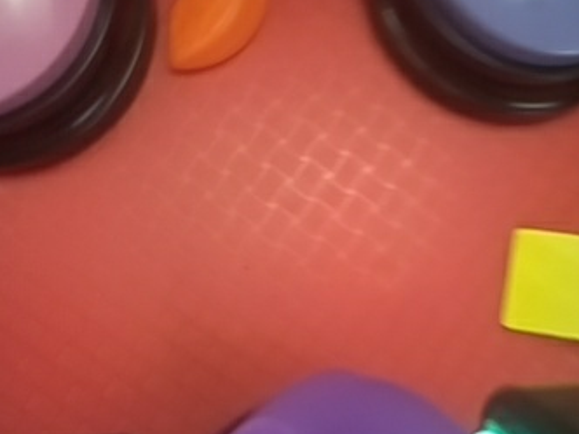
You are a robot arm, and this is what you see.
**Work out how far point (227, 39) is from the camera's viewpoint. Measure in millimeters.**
160 millimeters

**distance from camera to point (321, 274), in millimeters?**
165 millimeters

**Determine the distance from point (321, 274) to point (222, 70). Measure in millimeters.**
64 millimeters

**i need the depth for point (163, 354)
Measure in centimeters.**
16.1 centimeters

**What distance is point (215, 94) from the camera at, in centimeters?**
16.7 centimeters

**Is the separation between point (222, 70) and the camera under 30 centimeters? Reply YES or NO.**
YES

